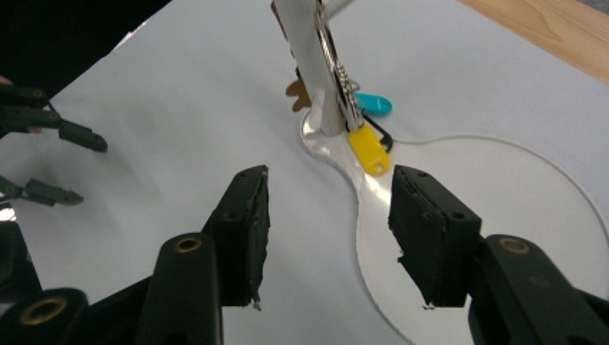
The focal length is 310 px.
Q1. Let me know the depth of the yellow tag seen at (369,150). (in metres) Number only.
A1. 0.263

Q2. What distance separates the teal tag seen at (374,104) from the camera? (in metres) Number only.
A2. 0.283

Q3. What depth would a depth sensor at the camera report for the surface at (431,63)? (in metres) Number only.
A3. 0.294

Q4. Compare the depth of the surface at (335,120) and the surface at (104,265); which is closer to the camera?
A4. surface at (335,120)

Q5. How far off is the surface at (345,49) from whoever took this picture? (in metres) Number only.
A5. 0.321

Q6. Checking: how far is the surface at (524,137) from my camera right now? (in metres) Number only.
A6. 0.254

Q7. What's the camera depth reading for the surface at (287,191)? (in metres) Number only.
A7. 0.284

